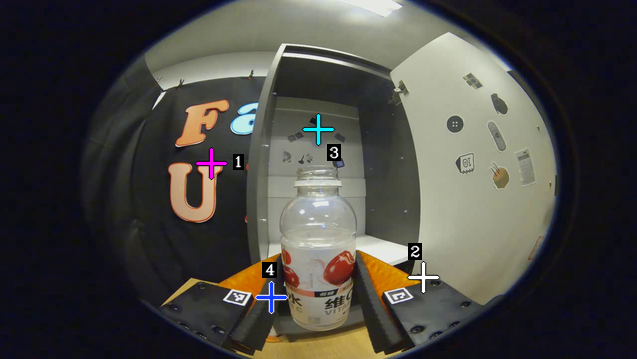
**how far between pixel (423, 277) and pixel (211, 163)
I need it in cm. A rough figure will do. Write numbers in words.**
eighty-five centimetres

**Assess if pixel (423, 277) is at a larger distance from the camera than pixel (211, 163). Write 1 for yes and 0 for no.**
0

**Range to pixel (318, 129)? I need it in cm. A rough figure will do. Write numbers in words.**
fifty-five centimetres

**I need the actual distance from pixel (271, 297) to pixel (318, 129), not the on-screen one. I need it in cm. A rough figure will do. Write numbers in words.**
fifty-seven centimetres

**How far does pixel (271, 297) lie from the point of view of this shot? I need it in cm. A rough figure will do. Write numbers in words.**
seven centimetres

